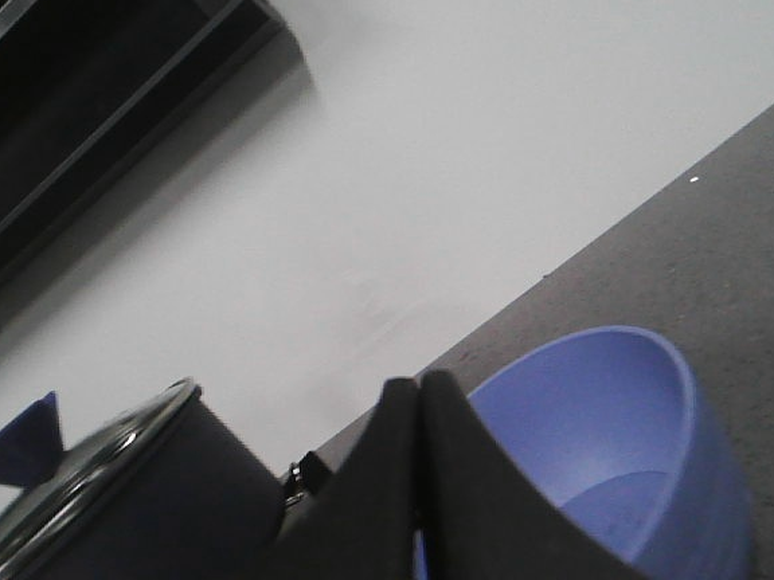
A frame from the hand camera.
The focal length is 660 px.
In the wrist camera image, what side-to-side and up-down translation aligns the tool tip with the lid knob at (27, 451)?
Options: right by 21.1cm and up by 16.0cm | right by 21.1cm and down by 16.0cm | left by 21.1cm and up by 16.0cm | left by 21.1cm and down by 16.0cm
left by 21.1cm and down by 16.0cm
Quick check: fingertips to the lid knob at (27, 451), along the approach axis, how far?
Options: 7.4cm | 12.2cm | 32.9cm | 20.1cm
20.1cm
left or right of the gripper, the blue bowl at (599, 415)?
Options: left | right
right
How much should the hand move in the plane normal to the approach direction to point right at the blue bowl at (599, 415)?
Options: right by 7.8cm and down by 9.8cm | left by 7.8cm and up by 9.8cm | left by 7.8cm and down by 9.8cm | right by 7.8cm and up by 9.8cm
right by 7.8cm and down by 9.8cm
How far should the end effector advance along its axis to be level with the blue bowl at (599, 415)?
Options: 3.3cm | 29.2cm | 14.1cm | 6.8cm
14.1cm
